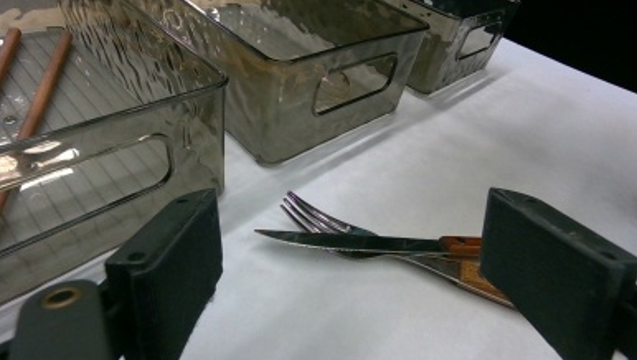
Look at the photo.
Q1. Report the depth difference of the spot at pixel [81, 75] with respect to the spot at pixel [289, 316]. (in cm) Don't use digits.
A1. eleven centimetres

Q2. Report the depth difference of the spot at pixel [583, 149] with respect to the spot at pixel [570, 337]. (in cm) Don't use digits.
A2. twenty-six centimetres

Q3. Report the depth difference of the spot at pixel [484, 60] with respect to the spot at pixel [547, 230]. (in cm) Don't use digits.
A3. thirty-three centimetres

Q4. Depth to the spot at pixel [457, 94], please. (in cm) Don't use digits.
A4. thirty-seven centimetres

